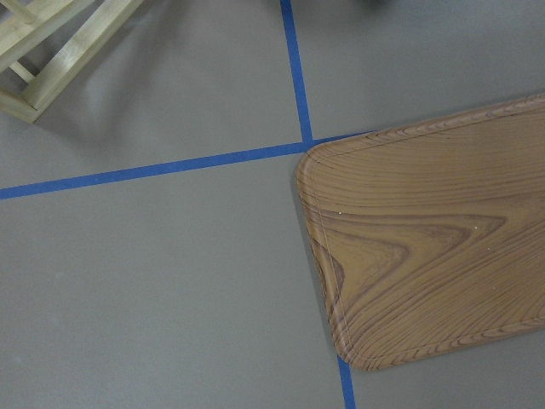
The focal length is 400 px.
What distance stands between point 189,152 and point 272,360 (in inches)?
8.32

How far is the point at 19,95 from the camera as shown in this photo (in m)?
0.36

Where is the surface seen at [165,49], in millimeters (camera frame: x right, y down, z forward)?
(-103, -151, 380)

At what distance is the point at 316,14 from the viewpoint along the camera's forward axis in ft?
1.26

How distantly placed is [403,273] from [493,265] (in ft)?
0.28

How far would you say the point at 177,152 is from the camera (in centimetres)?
37.7

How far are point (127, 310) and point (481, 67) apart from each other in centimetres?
41.2

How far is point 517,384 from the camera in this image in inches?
14.80

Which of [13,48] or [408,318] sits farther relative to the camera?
[408,318]

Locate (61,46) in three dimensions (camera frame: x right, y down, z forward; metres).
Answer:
(-0.200, -0.152, 0.374)

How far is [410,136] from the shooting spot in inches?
14.60

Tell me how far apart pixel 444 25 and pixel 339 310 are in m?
0.29

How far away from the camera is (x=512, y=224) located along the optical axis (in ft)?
1.22

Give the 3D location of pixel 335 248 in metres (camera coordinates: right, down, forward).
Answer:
(0.058, 0.038, 0.367)

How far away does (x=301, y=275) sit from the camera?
0.38 meters

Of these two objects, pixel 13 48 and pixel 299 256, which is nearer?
pixel 13 48

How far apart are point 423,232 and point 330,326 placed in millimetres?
124

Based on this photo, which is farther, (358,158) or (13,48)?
(358,158)

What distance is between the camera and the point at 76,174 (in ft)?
1.23

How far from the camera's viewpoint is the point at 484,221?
0.37m

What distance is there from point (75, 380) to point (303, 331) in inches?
8.60
